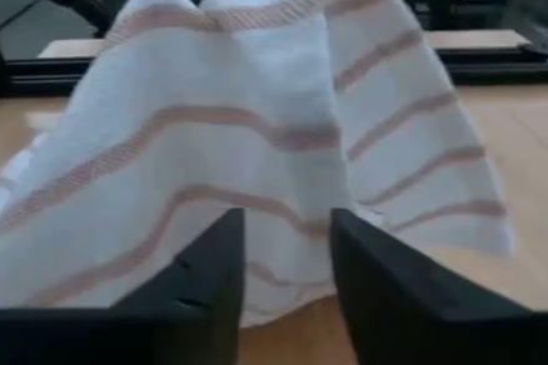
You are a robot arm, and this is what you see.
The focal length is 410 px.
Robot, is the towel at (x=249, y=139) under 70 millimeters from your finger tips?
Yep.

